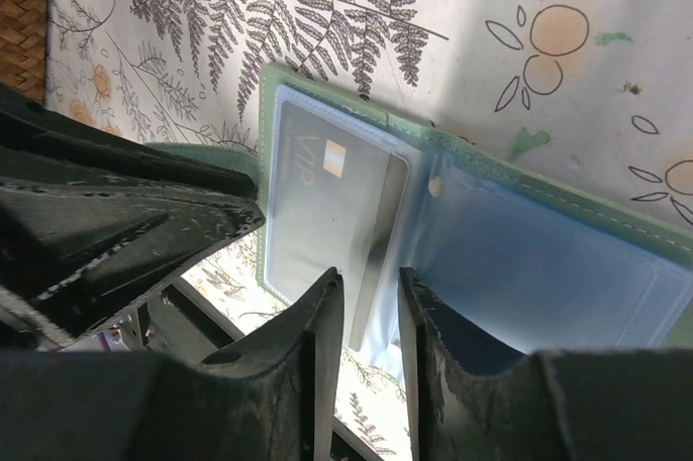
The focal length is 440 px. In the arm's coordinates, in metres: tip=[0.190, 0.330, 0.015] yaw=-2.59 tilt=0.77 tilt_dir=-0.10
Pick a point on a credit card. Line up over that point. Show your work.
Credit card: pixel (333, 219)
Where the gripper would land: (379, 271)
Offset right in the image ≈ -0.020 m
Offset up in the image ≈ 0.015 m
Image right, in the arm's axes = (cos(yaw), sin(yaw)) = (cos(-2.59), sin(-2.59)) = (-0.852, -0.524)
Image up, in the arm's axes = (-sin(yaw), cos(yaw)) = (0.524, -0.852)
Move = offset right × image right + offset up × image up = -0.020 × (-0.852, -0.524) + 0.015 × (0.524, -0.852) = (0.025, -0.002) m
Target = tip + move = (0.190, 0.330) + (0.025, -0.002) = (0.215, 0.328) m
Length of the move = √(0.025² + (-0.002)²) = 0.025 m
Lined up before the move (within 0.02 m)? 0.025 ≥ 0.02, so no
